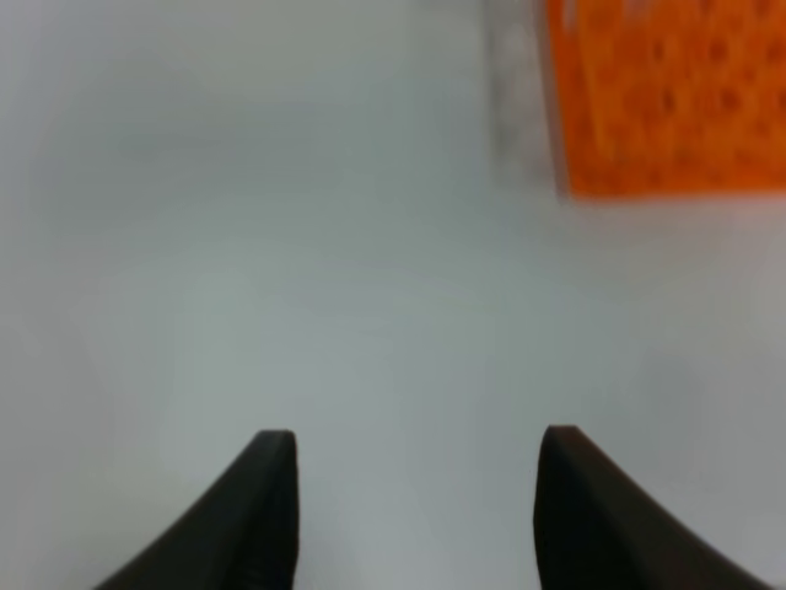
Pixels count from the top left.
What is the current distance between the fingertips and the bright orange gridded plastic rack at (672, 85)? 31.9 cm
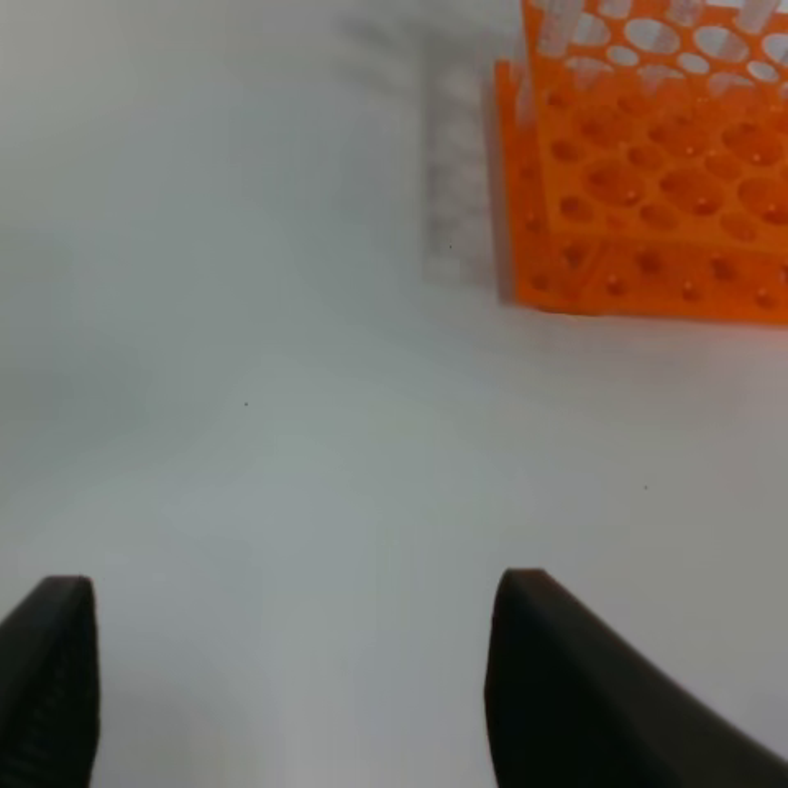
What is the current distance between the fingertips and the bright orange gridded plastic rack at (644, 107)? 43.0 cm
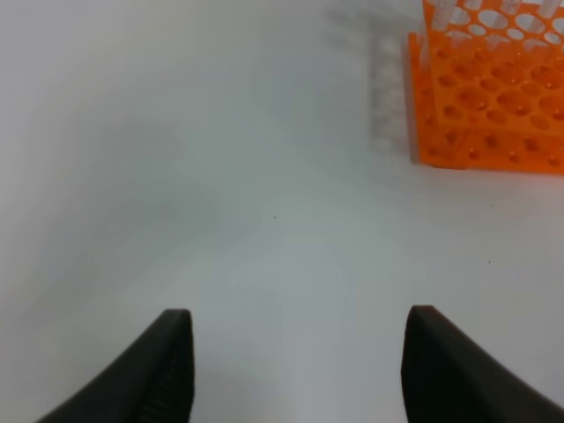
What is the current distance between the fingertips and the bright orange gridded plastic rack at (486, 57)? 42.9 cm
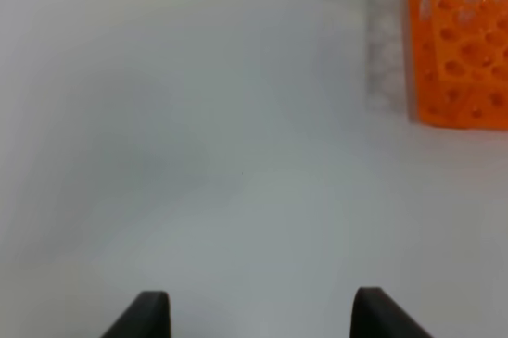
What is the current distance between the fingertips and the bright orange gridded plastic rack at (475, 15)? 41.8 cm
